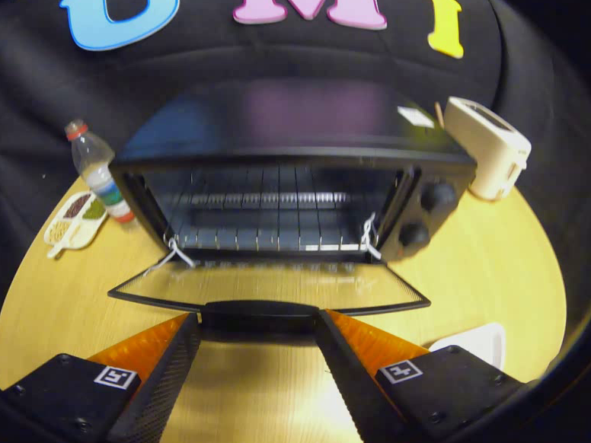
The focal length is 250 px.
<question>please estimate depth for the red cap at (77, 131)
(Unit: centimetres) Round it. Reply in plain English.</question>
<answer>The camera is 20 cm from the red cap at (77, 131).</answer>
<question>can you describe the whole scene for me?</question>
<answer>a black toaster oven sits in the middle with its door folded down, and a two-fingered gripper reaches in from the bottom. a clear bottle and a small sectioned dish are on the left, with a white appliance and a white dish on the right. behind it all is dark cloth with colorful letters on it.</answer>
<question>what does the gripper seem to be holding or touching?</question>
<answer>the black bar at the front edge of the oven door</answer>
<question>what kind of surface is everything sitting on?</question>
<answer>it's all on a light wood-colored table with a rounded edge.</answer>
<question>How far back is the spot at (380, 288) relative to the spot at (237, 351), as seen by the camera? (Unit: centimetres) Round it. Reply in plain English.</question>
<answer>About 7 cm further away.</answer>
